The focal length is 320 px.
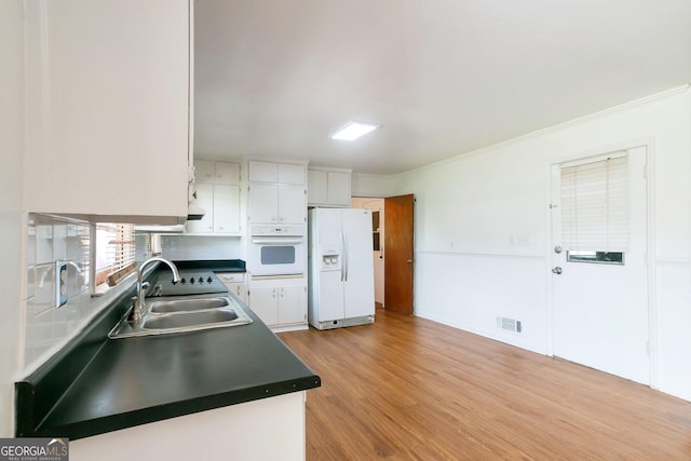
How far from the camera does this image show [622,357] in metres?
2.96

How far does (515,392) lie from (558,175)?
7.43 ft

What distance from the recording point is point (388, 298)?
6031 millimetres

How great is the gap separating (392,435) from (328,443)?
1.39 feet

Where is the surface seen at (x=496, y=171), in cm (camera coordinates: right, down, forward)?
(194, -77, 418)

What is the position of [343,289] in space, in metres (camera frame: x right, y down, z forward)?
(-0.02, 0.91, 4.95)

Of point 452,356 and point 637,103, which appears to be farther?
point 452,356

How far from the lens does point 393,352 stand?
372cm

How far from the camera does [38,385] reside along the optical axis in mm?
737

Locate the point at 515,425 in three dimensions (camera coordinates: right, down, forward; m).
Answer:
(1.17, 1.35, 2.24)

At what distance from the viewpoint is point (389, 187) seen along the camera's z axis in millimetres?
6180

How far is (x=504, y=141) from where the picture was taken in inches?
159

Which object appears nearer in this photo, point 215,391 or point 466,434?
point 215,391

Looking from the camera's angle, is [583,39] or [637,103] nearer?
[583,39]

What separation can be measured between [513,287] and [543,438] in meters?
2.10

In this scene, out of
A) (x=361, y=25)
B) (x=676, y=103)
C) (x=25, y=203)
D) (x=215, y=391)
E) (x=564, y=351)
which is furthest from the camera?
(x=564, y=351)

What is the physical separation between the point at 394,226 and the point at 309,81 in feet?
12.3

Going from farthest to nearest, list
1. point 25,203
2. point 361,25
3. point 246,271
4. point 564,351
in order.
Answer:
point 246,271
point 564,351
point 361,25
point 25,203

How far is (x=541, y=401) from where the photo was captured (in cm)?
257

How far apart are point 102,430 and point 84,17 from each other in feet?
3.25

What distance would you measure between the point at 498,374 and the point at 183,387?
120 inches

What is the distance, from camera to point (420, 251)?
550 centimetres

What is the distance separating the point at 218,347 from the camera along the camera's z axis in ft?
4.28
